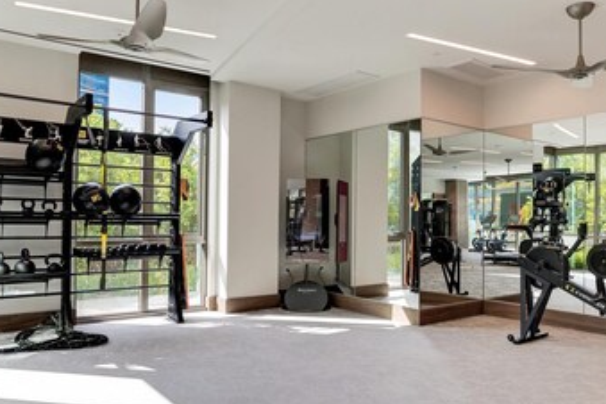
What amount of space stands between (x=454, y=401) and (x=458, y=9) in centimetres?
359

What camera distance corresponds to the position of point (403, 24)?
17.7 feet

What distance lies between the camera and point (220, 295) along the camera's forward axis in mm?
7548

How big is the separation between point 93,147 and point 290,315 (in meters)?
3.43

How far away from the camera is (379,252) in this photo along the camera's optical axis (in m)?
7.47

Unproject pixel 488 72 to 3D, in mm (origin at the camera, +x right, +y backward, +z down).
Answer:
(2579, -7109, -1780)

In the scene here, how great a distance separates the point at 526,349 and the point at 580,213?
2.34 m

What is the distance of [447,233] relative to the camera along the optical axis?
7.18m

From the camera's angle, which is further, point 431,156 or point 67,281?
point 431,156

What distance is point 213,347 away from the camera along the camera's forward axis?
541 centimetres

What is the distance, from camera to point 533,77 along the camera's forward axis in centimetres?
707

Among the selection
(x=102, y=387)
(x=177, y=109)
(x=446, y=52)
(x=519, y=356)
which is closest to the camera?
(x=102, y=387)

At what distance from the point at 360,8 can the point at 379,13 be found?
23 cm

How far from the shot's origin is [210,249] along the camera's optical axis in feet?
25.6

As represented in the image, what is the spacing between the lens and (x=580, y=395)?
3.88 meters

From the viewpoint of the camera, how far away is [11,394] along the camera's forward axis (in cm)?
402

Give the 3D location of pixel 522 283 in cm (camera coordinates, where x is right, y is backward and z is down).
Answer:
(253, -580, 94)

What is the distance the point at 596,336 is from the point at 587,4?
371 cm

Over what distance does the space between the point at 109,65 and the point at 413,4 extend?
422 cm

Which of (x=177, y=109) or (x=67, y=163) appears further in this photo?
(x=177, y=109)

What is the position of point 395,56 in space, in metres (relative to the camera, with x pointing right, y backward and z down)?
(1.16, -6.43, -1.80)

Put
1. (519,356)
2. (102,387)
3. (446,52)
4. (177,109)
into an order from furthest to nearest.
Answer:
(177,109) → (446,52) → (519,356) → (102,387)

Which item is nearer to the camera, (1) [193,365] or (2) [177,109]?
(1) [193,365]
